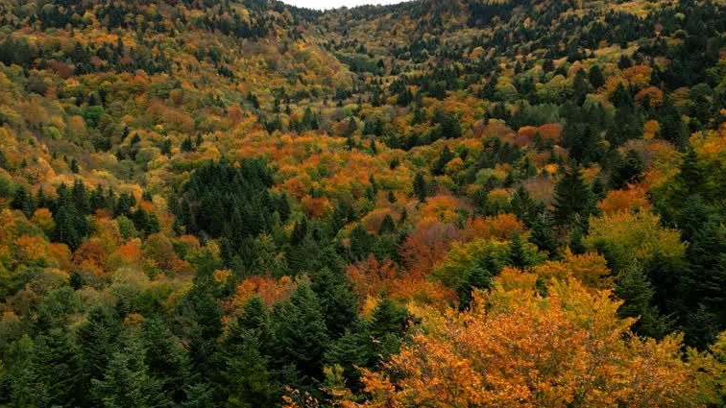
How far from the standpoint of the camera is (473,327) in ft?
101

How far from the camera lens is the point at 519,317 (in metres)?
31.9

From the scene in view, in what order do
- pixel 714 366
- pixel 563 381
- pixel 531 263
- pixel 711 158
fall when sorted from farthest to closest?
pixel 711 158 > pixel 531 263 > pixel 714 366 > pixel 563 381

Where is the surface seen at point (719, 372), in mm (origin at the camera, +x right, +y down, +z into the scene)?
(17128, 8143, 34635)

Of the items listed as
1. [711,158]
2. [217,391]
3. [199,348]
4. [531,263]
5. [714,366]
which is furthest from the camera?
[711,158]

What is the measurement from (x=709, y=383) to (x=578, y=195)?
46537 millimetres

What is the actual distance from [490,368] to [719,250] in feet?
98.3

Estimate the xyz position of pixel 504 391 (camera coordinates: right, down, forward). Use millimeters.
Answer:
(5071, 6872, 25130)

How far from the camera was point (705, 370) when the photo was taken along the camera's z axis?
3694 centimetres

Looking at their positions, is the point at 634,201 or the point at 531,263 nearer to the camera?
the point at 531,263

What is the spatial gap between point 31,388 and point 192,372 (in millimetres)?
12504

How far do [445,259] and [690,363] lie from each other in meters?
39.6

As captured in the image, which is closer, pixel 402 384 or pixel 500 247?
pixel 402 384

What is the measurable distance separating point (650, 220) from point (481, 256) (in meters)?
14.9

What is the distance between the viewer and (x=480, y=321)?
109 ft

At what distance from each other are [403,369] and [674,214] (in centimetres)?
4233

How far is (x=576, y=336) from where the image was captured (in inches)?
1154

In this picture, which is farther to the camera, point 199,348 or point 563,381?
point 199,348

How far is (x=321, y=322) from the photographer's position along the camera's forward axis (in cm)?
4455

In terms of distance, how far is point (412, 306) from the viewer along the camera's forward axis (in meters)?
52.5

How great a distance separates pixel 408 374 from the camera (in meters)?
35.5

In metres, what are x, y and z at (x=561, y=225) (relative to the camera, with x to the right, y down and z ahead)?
(22.79, 2.31, 79.39)

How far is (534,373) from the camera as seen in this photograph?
28.1m
